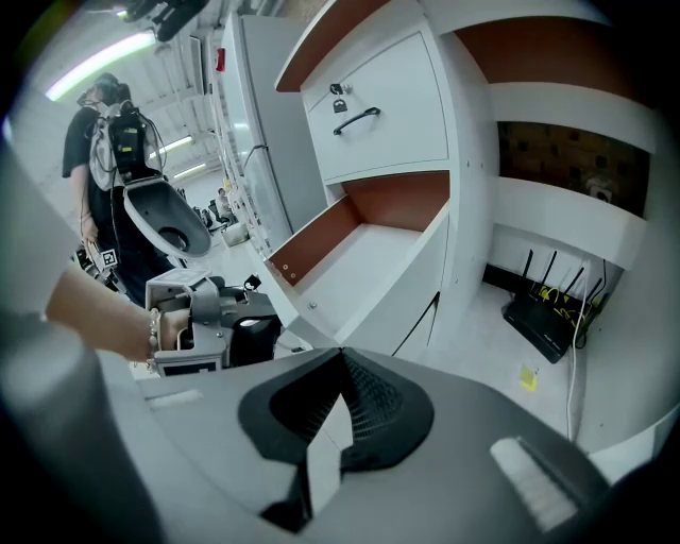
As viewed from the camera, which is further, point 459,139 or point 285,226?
point 285,226

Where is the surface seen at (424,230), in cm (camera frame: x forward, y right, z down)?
(31.7, 17.6, -8.4)

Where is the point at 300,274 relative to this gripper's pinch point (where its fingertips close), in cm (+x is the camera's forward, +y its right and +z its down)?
(28.2, -9.8, -3.9)

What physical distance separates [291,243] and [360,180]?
213mm

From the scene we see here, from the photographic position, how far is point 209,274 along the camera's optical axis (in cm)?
16.8

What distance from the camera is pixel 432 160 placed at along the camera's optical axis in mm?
161

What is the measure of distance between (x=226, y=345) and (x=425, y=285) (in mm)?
226

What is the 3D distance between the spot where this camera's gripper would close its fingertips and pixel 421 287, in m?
0.13

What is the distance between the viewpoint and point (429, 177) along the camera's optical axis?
21.7cm

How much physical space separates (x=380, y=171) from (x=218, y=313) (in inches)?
11.59

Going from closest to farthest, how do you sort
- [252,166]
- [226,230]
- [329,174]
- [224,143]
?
[329,174]
[252,166]
[224,143]
[226,230]

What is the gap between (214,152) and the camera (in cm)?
369.5

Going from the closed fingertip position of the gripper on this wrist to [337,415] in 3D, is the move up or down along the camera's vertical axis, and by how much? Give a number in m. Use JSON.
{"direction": "down", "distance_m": 0.310}

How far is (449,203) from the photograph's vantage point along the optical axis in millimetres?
171

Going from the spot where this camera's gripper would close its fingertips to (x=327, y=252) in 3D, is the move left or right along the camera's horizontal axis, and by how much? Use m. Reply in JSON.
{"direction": "left", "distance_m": 0.031}

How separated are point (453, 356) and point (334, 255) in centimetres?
43.3

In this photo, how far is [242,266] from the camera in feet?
4.48

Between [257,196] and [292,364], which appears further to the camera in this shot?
[257,196]

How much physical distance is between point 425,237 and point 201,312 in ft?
0.81

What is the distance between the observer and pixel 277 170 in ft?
1.92

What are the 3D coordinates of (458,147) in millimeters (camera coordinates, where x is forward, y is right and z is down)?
(129, 129, -136)

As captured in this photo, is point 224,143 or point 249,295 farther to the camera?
point 224,143

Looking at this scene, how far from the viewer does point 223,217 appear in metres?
3.65

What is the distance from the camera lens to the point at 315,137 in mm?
311

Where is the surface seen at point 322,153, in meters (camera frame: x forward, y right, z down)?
(0.321, -0.046, -0.267)

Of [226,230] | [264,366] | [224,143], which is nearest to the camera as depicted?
[264,366]

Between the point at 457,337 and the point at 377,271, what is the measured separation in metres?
0.35
